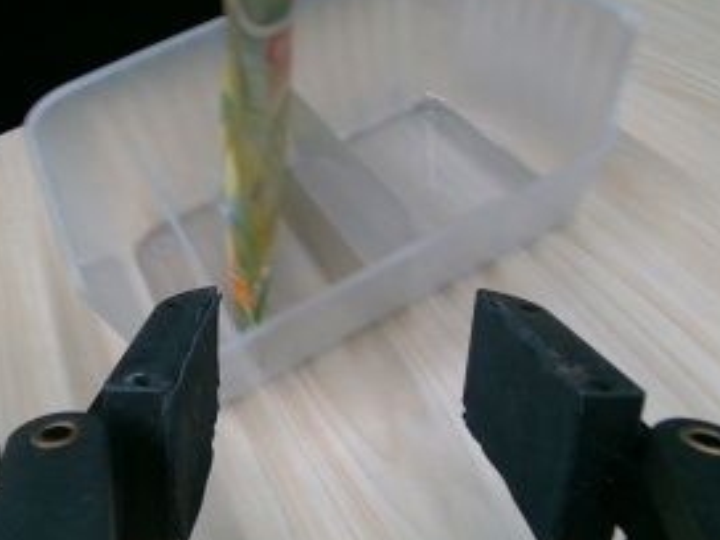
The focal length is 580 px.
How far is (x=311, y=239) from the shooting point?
306 millimetres

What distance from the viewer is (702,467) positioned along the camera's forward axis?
6.8cm

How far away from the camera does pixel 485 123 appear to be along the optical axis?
346 millimetres

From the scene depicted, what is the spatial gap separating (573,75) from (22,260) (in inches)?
12.10

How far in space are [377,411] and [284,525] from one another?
5.9 centimetres

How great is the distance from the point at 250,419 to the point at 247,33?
0.520 ft

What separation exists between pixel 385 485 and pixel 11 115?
2.872 feet

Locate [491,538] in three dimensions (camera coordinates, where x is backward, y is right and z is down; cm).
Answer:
(-21.0, 4.6, 9.6)

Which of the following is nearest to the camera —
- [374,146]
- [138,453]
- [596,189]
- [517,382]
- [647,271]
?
[138,453]

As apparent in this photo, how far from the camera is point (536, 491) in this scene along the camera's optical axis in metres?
0.09

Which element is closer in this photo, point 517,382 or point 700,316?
point 517,382

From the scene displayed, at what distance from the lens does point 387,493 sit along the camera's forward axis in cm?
22.2

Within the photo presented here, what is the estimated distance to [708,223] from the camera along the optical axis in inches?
11.54

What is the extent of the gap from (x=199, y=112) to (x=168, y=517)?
0.26 metres

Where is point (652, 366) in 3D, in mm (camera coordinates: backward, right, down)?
(-249, 118, 40)

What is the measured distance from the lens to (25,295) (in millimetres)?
298

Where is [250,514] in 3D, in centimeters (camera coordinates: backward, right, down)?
(-21.9, -4.3, 9.6)

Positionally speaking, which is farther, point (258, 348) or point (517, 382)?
point (258, 348)

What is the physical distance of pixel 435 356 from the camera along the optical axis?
10.15 inches

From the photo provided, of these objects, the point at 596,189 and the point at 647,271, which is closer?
the point at 647,271

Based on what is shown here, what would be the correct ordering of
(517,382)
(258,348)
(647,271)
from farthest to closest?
(647,271), (258,348), (517,382)

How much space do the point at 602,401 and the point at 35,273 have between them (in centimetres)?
31.7

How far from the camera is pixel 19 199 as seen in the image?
348 millimetres
